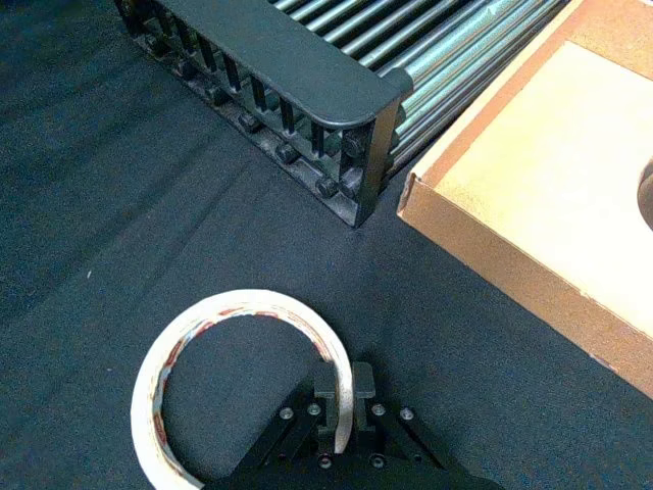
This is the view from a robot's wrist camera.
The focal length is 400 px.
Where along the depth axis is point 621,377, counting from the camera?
The camera is 181 mm from point 621,377.
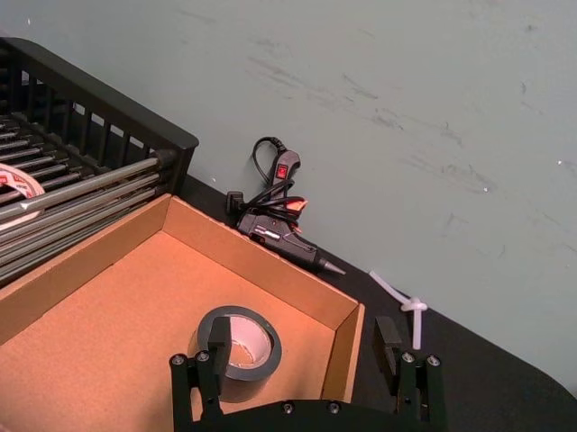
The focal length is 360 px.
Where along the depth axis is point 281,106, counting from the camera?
The camera is 372 mm from point 281,106.
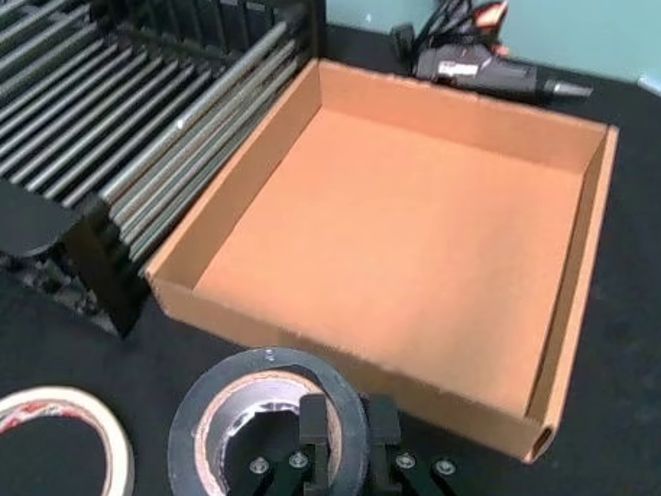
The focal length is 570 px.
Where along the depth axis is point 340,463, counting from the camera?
The camera is 171 mm from point 340,463.
